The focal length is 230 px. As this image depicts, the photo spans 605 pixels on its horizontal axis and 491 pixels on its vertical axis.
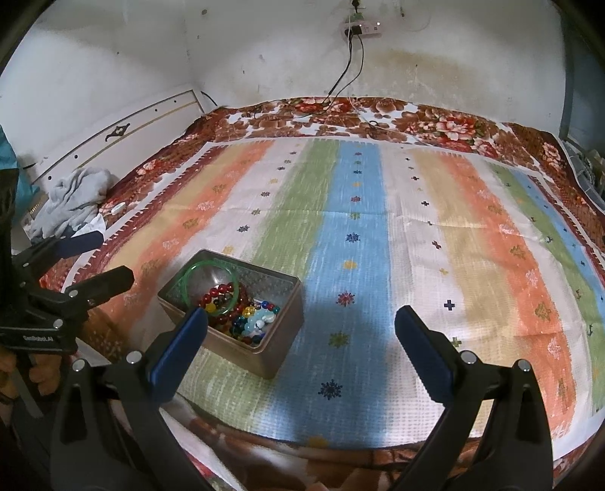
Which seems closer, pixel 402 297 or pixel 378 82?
pixel 402 297

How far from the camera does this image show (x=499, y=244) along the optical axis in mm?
316

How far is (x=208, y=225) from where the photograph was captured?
432mm

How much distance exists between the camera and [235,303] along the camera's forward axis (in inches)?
11.08

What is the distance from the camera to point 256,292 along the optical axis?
0.278 meters

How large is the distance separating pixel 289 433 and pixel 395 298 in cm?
20.2

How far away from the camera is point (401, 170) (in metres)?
0.533

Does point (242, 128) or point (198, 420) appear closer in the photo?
point (198, 420)

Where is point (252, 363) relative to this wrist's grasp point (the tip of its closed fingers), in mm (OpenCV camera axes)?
(-49, 76, 65)

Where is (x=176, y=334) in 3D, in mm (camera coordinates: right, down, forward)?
(-50, 36, 78)

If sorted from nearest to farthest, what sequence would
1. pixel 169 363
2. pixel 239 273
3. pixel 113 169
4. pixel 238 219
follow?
1. pixel 169 363
2. pixel 239 273
3. pixel 238 219
4. pixel 113 169

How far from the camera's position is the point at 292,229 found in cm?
40.1

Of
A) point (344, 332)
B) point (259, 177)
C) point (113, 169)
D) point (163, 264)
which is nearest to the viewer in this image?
point (344, 332)

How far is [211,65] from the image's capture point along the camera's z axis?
0.980 meters

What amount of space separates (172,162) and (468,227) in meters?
0.939

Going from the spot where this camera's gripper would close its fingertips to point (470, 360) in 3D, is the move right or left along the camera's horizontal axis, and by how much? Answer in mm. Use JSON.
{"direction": "right", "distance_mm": 58}

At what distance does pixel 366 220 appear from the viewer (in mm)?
398

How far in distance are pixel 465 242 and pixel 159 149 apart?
4.056 ft

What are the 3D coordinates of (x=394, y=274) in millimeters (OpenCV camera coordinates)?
(128, 42, 304)

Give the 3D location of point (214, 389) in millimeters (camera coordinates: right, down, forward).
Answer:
(-95, 157, 202)

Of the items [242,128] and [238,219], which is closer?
[238,219]

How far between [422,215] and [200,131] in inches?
41.38

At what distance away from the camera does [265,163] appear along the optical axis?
619 mm

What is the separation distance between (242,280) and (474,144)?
964 millimetres

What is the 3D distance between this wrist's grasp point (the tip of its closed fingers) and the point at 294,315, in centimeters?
10.9

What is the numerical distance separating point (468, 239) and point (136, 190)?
902 millimetres

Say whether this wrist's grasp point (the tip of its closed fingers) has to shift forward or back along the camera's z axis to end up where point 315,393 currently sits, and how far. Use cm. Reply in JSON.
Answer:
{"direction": "forward", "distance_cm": 6.7}
